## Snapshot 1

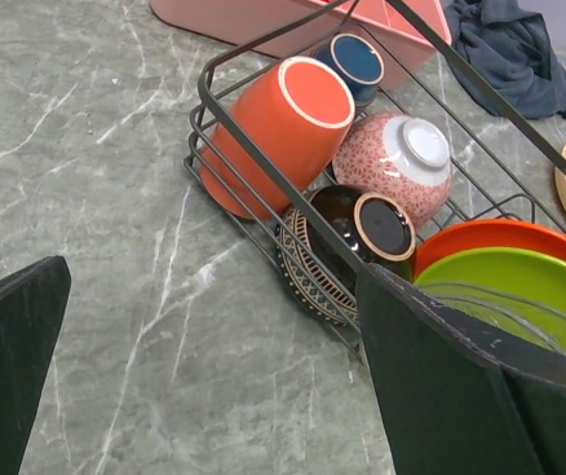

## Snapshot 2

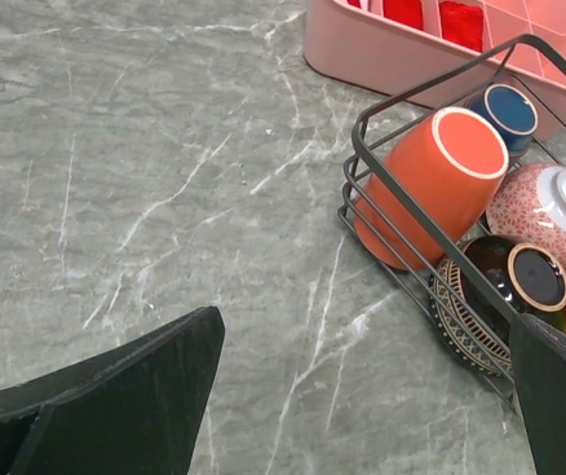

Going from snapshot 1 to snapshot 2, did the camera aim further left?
Yes.

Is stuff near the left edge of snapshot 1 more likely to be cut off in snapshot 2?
No.

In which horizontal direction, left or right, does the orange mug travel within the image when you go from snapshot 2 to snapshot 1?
Left.

